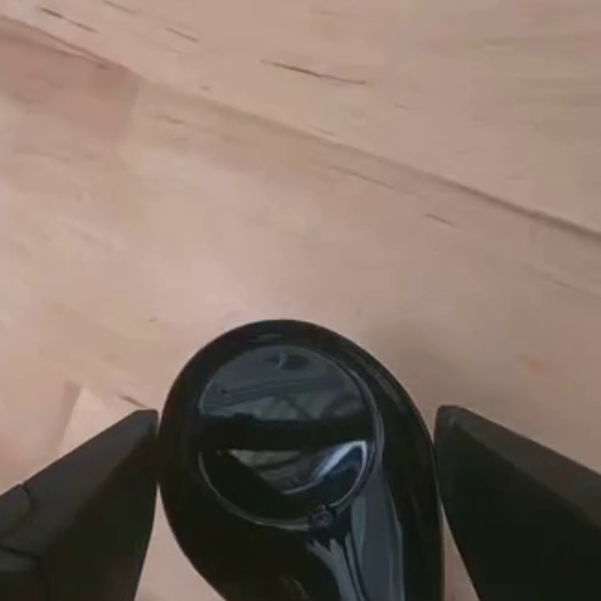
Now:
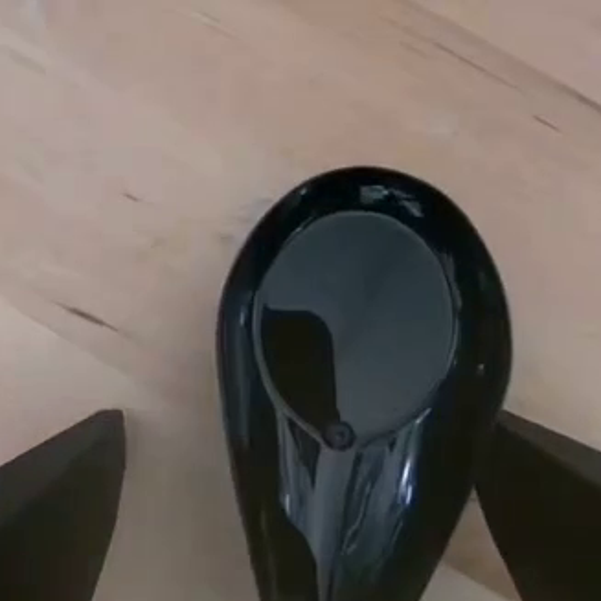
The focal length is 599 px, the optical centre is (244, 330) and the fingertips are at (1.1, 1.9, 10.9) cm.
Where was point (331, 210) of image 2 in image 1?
[244, 349]
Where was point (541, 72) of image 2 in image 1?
[432, 175]
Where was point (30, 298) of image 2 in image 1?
[104, 390]
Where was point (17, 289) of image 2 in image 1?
[98, 384]
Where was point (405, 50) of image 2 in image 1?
[320, 180]
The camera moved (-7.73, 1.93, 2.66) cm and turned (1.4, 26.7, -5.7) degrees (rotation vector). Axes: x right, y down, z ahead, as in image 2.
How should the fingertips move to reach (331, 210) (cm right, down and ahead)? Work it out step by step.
Match in image 1: (244, 349)
Lens distortion: small
Corrected for the turn = (244, 349) rotated by (-1.4, -26.7, 5.7) degrees = (-60, 352)
Shift in x = -60 - 331 = -391 px
Pixels from centre = -60 - 244 = -304 px
Depth = (focal length · move right - pixels from centre · move ahead) / shift = (599 · (-7.73) - (-304) · 2.66) / (-391) = (-4630.27 - (-808.64)) / (-391) = -3821.63 / (-391) = 9.8 cm
Right of the camera = (x - centre x) · depth / focal length = (331 - 244) · 9.8 / 599 = 1.4 cm
Down from the camera = (y - centre y) · depth / focal length = (210 - 330) · 9.8 / 599 = -2.0 cm
Offset = (right, down, depth) - fingertips = (1.4, -2.0, 9.8) - (1.1, 1.9, 10.9) = (0.3, -3.9, -1.1) cm
Is that point where the fingertips would close? no
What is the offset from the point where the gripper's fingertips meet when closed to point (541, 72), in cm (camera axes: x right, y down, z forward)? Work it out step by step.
Match in image 1: (432, 175)
Lens distortion: small
Corrected for the turn = (432, 175) rotated by (-1.4, -26.7, 5.7) degrees = (160, 201)
Shift in x = 160 - 541 = -381 px
Pixels from centre = 160 - 244 = -84 px
Depth = (focal length · move right - pixels from centre · move ahead) / shift = (599 · (-7.73) - (-84) · 2.66) / (-381) = (-4630.27 - (-223.44)) / (-381) = -4406.83 / (-381) = 11.6 cm
Right of the camera = (x - centre x) · depth / focal length = (541 - 244) · 11.6 / 599 = 5.8 cm
Down from the camera = (y - centre y) · depth / focal length = (72 - 330) · 11.6 / 599 = -5.0 cm
Offset = (right, down, depth) - fingertips = (5.8, -5.0, 11.6) - (1.1, 1.9, 10.9) = (4.7, -6.9, 0.7) cm
Is that point where the fingertips would close? no
